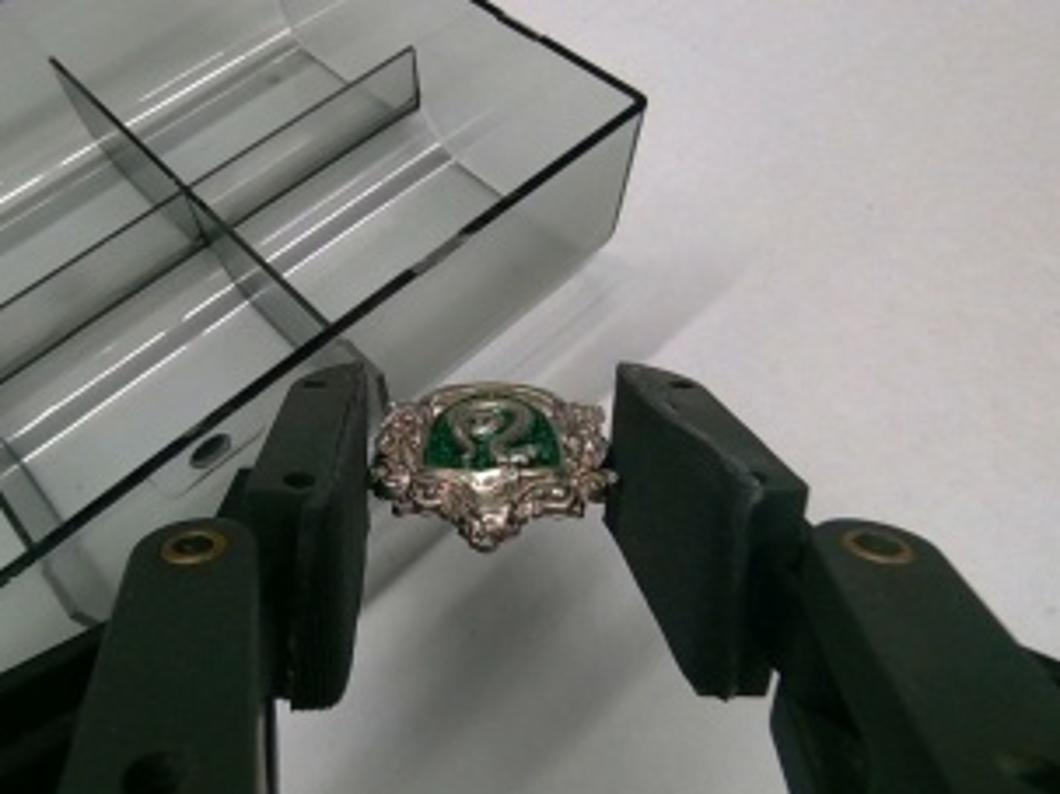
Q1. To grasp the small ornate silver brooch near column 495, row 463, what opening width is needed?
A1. 0.03 meters

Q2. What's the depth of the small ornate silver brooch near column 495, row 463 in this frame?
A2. 0.09 meters

